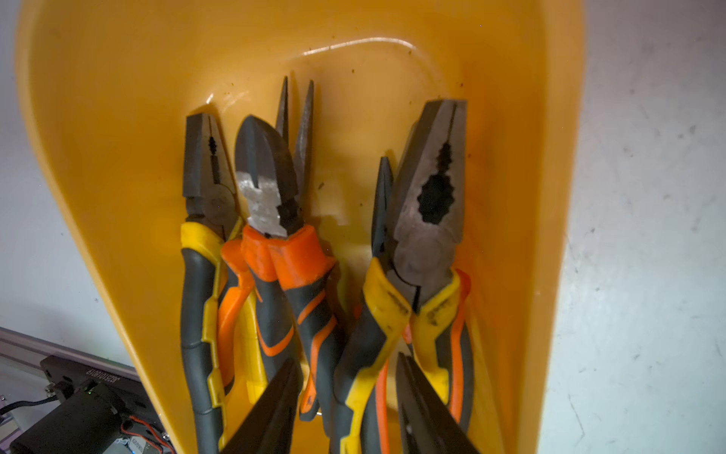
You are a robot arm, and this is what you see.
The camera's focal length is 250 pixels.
Operator: Estimate the real-world distance between the spot at column 115, row 352 and the spot at column 641, row 389. No need to be exact.
Robot: approx. 402 millimeters
Operator: Estimate how far from the lens the pliers at column 427, row 220 is. No need to be exact.
Robot: approx. 85 millimeters
Operator: Estimate the camera's range to the storage box at column 98, row 117. No need to be exact.
Robot: approx. 105 millimeters
Operator: Depth reading at the spot at column 111, row 77? No need to be exact.
Robot: approx. 102 millimeters
Operator: Is it the case that the spot at column 641, row 389 is closer to the camera than the spot at column 115, row 352?
Robot: yes
